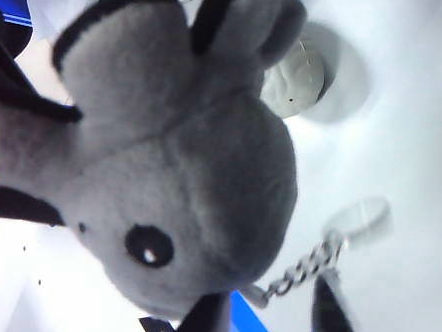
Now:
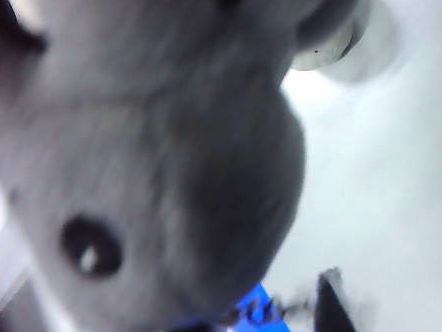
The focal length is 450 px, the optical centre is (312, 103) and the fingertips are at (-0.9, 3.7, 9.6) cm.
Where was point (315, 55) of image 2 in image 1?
[290, 103]
